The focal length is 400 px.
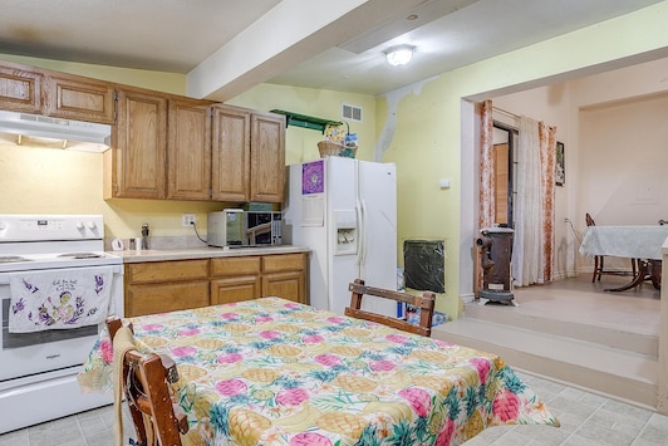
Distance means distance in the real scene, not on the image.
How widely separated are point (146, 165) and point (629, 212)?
22.8 feet

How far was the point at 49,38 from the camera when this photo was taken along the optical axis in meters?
2.56

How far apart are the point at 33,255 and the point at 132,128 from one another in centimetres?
112

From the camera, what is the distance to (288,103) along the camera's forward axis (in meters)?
4.21

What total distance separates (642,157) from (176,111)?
269 inches

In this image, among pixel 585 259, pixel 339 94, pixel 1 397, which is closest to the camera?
pixel 1 397

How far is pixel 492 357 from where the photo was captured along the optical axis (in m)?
1.13

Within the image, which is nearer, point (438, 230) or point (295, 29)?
point (295, 29)

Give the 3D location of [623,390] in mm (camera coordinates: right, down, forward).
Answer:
(1881, 1091, 2670)

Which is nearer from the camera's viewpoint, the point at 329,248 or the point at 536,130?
the point at 329,248

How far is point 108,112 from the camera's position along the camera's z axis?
2792mm

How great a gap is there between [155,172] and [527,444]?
3009 millimetres

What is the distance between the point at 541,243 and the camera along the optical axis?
18.6ft

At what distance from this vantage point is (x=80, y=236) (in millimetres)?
2871

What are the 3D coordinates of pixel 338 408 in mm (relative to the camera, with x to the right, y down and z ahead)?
(8, 379, 803)

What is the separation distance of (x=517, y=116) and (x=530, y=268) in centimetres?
202

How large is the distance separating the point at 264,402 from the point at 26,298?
6.65 ft

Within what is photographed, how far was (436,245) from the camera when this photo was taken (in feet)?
13.8

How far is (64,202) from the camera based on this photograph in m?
2.89

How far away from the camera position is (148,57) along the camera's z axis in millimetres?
2998

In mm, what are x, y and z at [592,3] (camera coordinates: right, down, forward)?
(1749, -1493, 2819)

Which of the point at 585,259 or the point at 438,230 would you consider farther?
the point at 585,259

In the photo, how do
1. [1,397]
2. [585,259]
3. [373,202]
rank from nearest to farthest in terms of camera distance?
[1,397] → [373,202] → [585,259]
